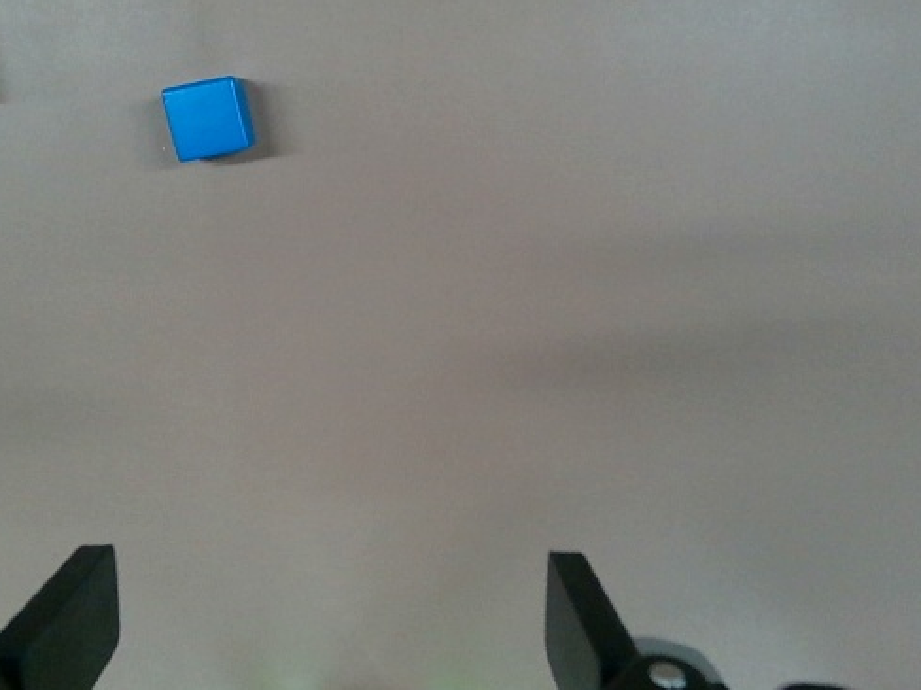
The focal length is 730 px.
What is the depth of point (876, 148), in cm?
56.2
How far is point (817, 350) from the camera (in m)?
0.605
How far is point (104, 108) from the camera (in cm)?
53.4
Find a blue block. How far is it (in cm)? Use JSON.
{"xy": [205, 110], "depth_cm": 49.2}
